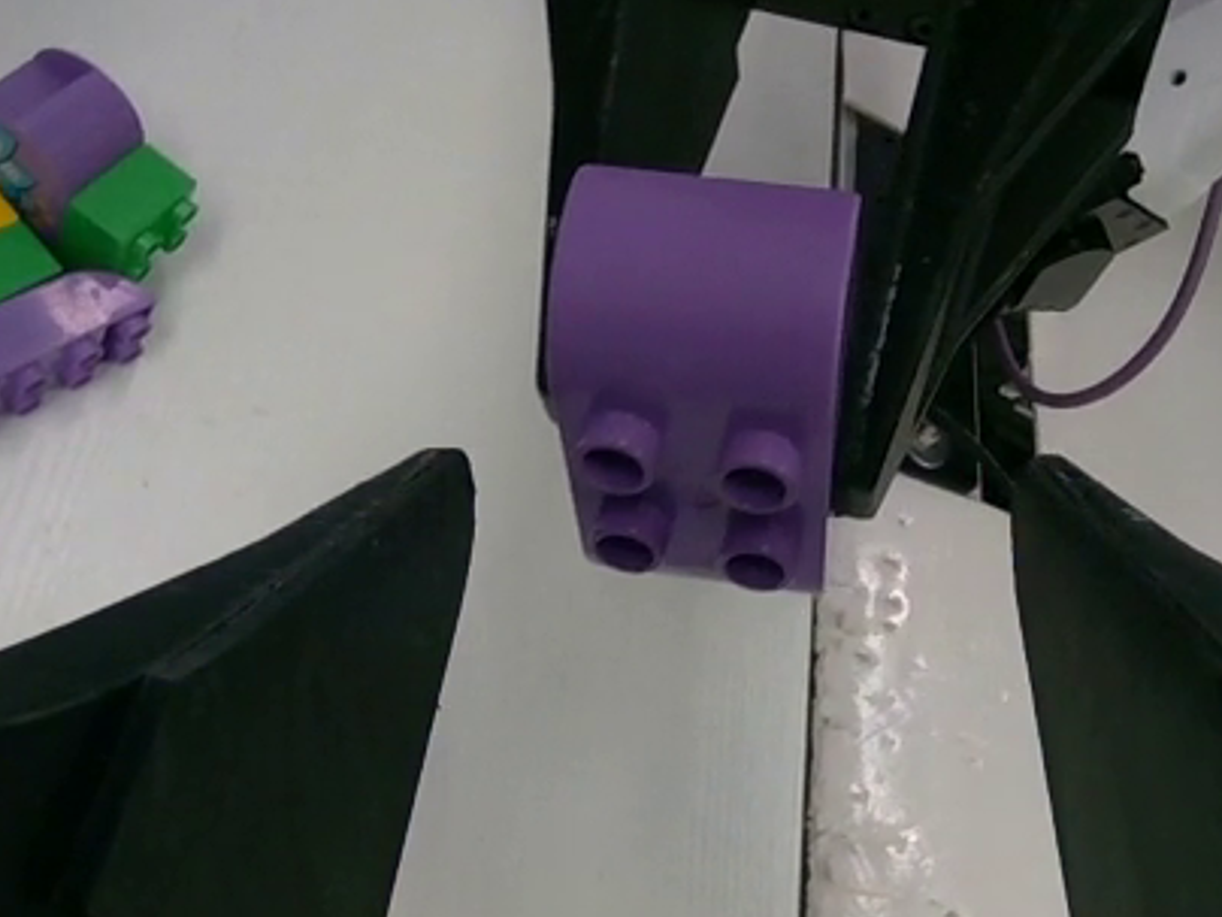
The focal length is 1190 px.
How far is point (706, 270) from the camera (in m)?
0.126
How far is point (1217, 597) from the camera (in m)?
0.096
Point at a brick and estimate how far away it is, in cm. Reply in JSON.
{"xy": [706, 373], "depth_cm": 12.7}
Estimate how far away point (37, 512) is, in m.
0.334
